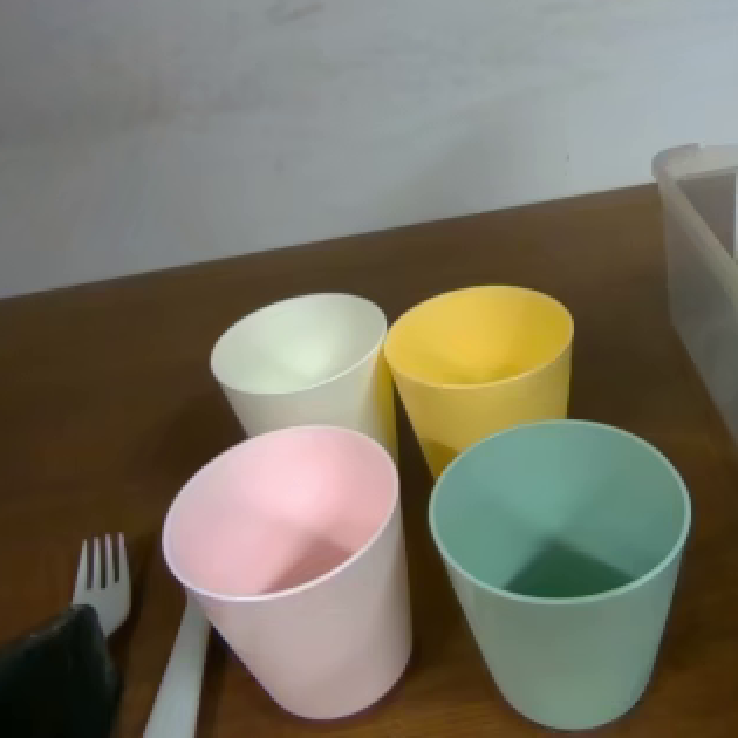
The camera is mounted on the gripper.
**What's the minimum gripper opening that fits around the teal cup at (561,497), in inches? Number only.**
2.8

**Which object has the greater depth, the teal cup at (561,497) or the yellow cup at (483,340)?**
yellow cup

